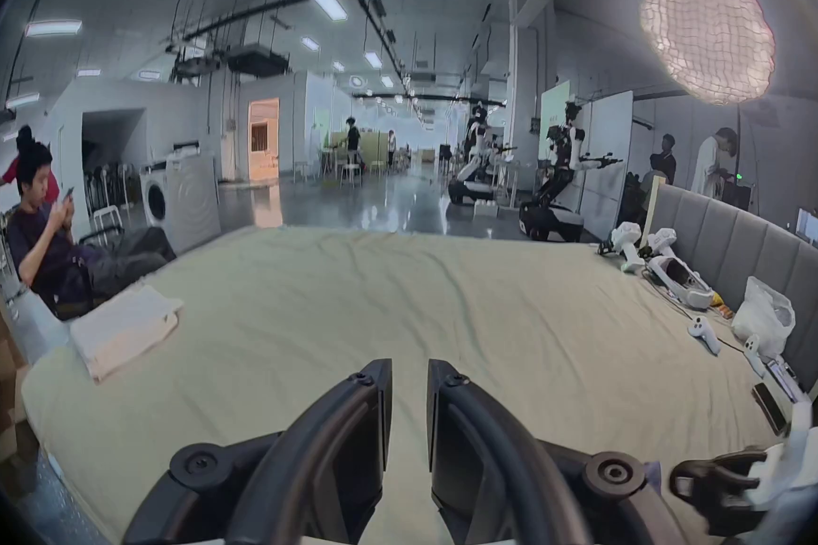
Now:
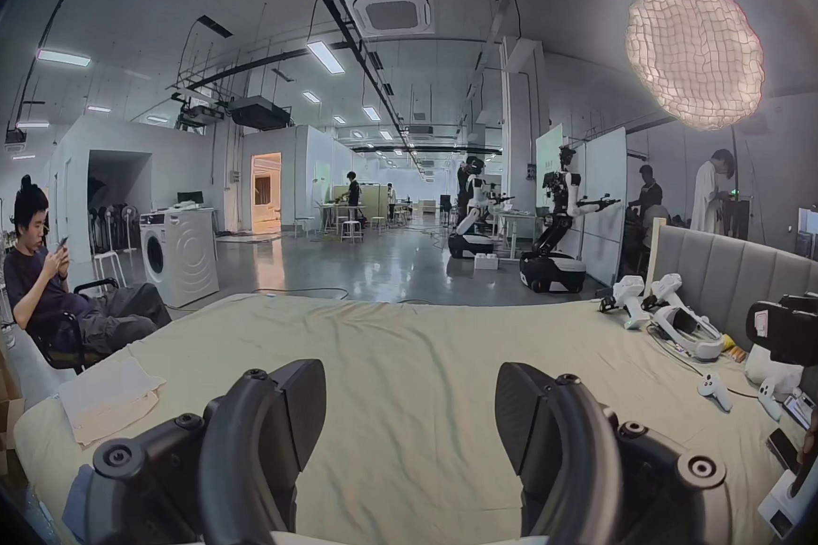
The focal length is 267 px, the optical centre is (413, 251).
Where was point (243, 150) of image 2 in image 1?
[240, 98]
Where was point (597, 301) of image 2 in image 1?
[596, 245]
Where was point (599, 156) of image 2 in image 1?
[604, 117]
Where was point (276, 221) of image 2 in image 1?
[274, 168]
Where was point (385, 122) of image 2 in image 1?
[387, 68]
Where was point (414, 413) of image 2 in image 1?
[435, 318]
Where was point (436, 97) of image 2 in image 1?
[440, 46]
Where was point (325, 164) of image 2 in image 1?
[324, 110]
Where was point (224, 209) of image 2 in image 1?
[221, 157]
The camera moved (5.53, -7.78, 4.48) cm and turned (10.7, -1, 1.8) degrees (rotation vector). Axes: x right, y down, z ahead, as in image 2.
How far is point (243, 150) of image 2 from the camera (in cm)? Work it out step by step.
In image 1: (240, 98)
Lens distortion: too large to triangulate
Estimated depth ≈ 619.3 cm
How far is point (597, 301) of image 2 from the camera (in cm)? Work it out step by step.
In image 1: (596, 245)
Lens distortion: too large to triangulate
Estimated depth ≈ 99.3 cm
